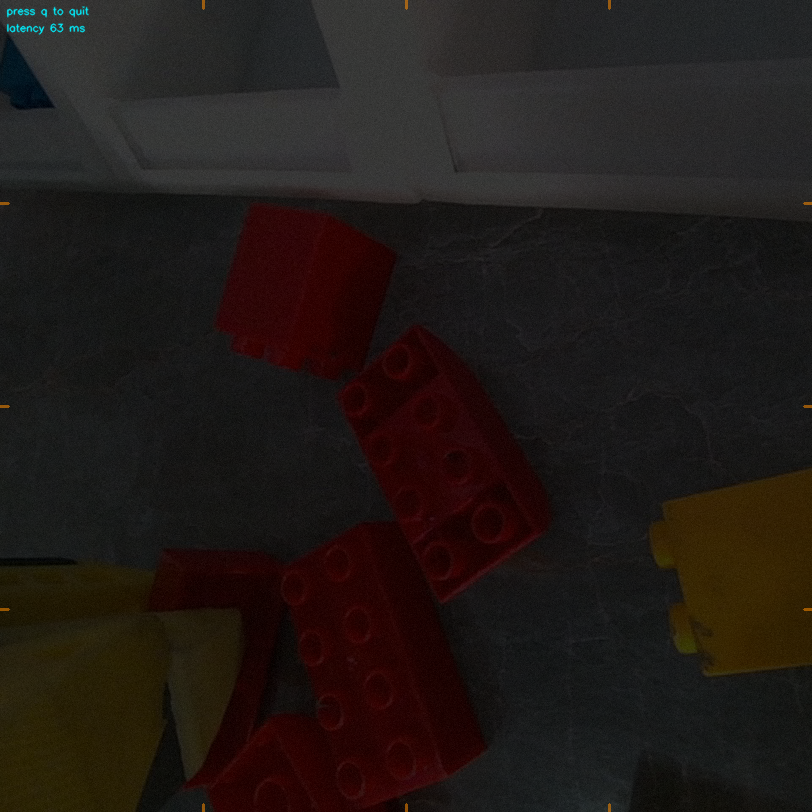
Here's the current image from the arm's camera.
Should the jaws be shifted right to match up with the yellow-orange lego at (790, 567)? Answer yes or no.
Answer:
yes
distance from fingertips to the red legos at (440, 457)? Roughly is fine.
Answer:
0.07 m
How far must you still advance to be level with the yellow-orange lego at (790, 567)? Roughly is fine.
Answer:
0.02 m
